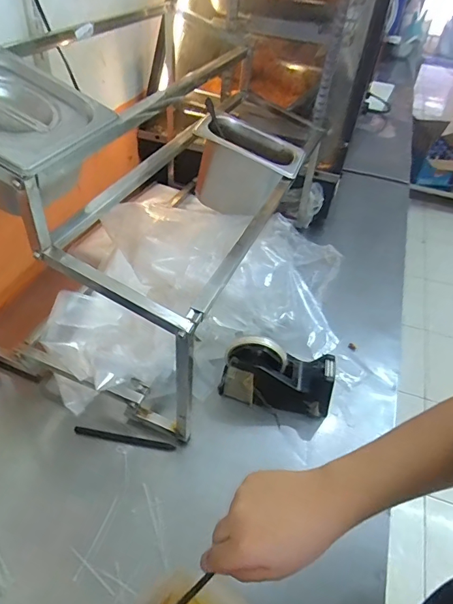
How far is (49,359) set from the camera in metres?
0.593

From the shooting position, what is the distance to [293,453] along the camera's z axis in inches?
22.95

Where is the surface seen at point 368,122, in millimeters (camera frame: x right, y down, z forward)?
(572, -725, 1728)

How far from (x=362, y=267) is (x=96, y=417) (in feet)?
1.978

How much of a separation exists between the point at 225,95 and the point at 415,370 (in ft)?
4.663

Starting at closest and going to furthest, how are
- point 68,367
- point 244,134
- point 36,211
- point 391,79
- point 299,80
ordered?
1. point 36,211
2. point 68,367
3. point 244,134
4. point 299,80
5. point 391,79

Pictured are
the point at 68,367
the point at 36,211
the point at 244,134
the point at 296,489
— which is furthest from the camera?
the point at 244,134

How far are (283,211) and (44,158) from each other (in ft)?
2.263

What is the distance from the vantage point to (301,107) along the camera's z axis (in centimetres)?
91.0

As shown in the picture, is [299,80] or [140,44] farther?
[299,80]

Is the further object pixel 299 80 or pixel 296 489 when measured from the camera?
pixel 299 80

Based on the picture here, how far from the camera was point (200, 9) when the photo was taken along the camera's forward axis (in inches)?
34.06

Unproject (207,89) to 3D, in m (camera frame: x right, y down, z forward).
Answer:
(-0.042, -0.466, 0.941)

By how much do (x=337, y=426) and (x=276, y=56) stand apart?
1.012m

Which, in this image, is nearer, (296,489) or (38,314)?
(296,489)

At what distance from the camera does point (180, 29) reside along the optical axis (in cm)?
88.9

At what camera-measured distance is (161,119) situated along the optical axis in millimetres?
953

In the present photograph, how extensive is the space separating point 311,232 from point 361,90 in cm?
31.0

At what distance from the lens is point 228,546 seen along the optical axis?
0.327m

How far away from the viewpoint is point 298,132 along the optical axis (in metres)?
0.923

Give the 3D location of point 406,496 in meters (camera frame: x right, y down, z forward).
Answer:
(0.150, 0.161, 0.356)

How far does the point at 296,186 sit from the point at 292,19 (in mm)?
323

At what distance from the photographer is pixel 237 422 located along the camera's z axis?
0.611m
